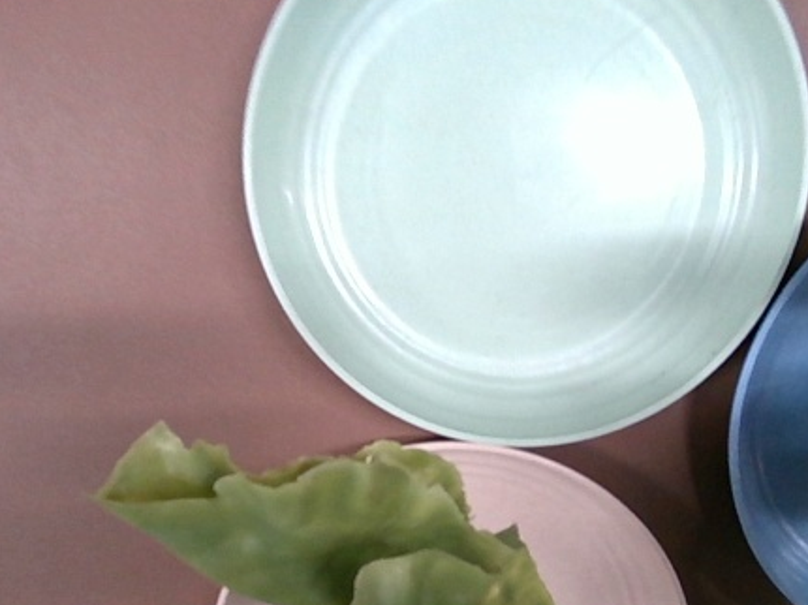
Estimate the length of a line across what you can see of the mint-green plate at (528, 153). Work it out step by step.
Actual span ≈ 19.8 cm
Edges: (247, 193), (807, 193)
Apparent span = 807 − 247 = 560 px
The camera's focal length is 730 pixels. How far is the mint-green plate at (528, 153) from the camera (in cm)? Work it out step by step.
Depth = focal length × actual span / apparent span = 730 × 19.8 / 560 = 25.8 cm
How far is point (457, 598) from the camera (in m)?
0.133
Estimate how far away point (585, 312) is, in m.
0.285
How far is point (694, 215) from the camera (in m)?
0.276
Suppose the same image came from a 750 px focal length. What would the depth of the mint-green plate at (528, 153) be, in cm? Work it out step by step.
Depth = focal length × actual span / apparent span = 750 × 19.8 / 560 = 26.5 cm
